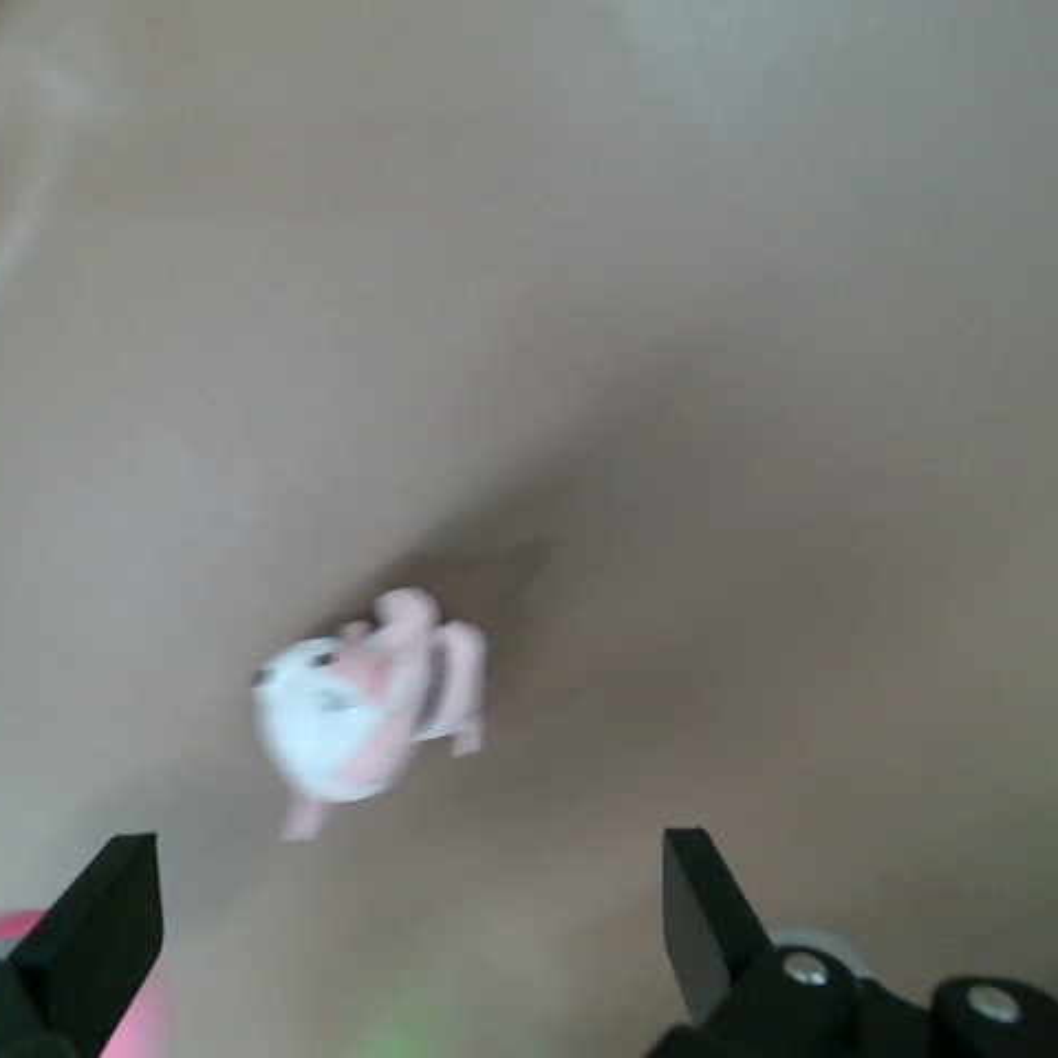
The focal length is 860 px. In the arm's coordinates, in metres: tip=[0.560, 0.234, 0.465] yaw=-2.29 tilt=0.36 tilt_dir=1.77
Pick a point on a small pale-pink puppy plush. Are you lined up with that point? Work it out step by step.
Small pale-pink puppy plush: at (347, 704)
Where the gripper would land: (596, 359)
Error right in the picture ≈ -0.135 m
Error up in the picture ≈ -0.194 m
Picture right, in the arm's axes = (cos(yaw), sin(yaw)) = (cos(-2.29), sin(-2.29)) = (-0.659, -0.752)
Picture up, in the arm's axes = (-sin(yaw), cos(yaw)) = (0.752, -0.659)
Move = error right × picture right + error up × picture up = -0.135 × (-0.659, -0.752) + (-0.194) × (0.752, -0.659) = (-0.057, 0.229) m
Target = tip + move = (0.560, 0.234) + (-0.057, 0.229) = (0.503, 0.463) m
Length of the move = √((-0.057)² + 0.229²) = 0.236 m
Lined up (within 0.02 m)? 0.236 ≥ 0.02, so no
